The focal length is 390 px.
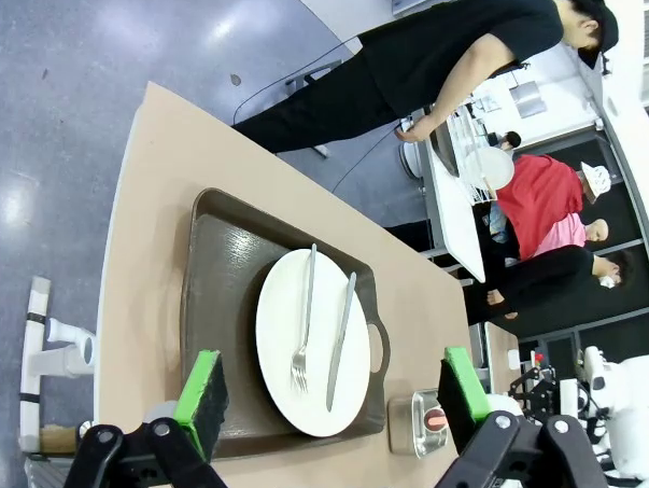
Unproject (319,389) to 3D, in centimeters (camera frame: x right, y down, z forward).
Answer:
(-0.7, 19.5, 50.2)

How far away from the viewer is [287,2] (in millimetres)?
2693

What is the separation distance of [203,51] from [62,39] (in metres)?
0.793

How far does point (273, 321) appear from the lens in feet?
1.506

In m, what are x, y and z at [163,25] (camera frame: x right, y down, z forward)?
(-0.772, -1.047, 1.559)

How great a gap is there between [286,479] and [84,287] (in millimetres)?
955

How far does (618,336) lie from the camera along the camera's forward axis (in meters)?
3.053

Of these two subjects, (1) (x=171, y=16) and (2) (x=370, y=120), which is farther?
(1) (x=171, y=16)

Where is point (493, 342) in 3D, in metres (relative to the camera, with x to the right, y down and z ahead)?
(0.957, 0.553, 2.030)

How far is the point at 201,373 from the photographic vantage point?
12.3 cm

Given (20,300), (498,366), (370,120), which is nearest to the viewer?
(20,300)

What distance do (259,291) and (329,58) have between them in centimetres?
298.8

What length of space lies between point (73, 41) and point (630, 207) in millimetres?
4542

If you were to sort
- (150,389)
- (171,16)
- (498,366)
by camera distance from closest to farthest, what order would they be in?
(150,389), (171,16), (498,366)

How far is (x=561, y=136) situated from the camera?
3.619 m

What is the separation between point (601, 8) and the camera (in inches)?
31.52

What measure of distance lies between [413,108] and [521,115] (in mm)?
3370

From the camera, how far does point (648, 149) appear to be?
297.9 cm

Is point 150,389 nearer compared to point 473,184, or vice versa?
point 150,389

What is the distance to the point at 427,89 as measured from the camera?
3.521ft

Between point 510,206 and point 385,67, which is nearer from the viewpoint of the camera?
point 385,67

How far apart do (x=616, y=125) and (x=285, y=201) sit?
4.285 m

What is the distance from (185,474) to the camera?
0.253ft
